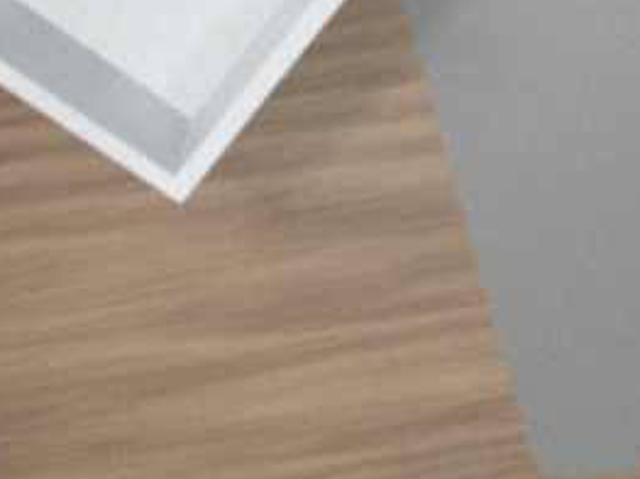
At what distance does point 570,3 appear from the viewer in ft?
0.718

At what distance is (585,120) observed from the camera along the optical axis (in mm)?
230

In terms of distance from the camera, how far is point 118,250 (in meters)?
0.246

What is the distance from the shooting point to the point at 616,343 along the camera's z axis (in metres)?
0.257

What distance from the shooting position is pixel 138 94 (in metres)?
0.220

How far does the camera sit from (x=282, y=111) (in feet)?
0.756

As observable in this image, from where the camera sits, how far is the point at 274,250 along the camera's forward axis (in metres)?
0.246

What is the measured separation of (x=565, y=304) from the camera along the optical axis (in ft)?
0.825
